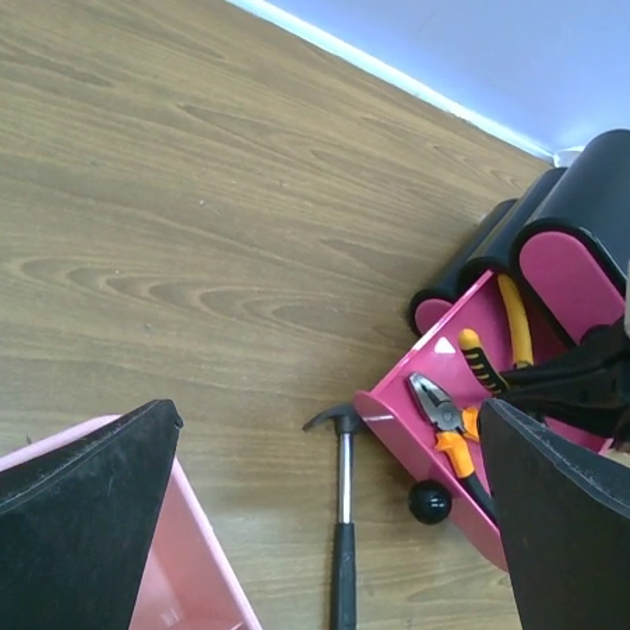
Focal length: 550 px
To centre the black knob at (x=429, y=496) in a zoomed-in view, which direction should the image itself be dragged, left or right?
left
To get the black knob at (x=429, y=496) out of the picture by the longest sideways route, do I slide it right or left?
left
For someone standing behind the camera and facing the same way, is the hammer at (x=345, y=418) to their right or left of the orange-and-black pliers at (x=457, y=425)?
left
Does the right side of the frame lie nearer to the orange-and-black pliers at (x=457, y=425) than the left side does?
yes
